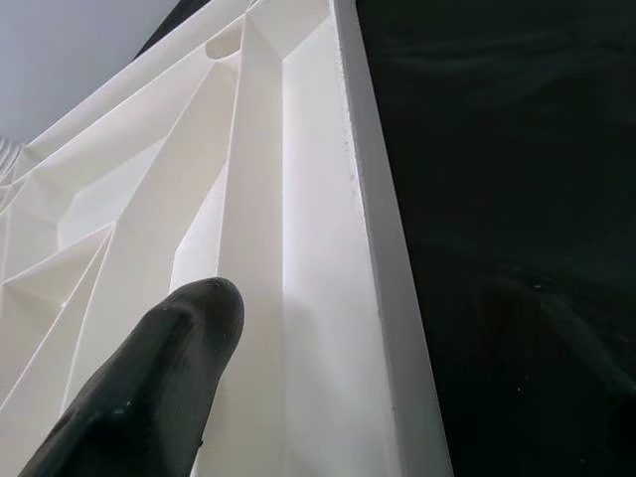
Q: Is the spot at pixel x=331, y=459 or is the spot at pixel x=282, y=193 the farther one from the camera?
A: the spot at pixel x=282, y=193
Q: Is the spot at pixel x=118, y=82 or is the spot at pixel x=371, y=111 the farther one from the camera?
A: the spot at pixel x=118, y=82
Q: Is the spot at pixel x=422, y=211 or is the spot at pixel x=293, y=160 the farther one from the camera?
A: the spot at pixel x=293, y=160
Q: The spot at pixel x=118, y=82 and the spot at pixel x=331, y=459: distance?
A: approx. 0.246 m
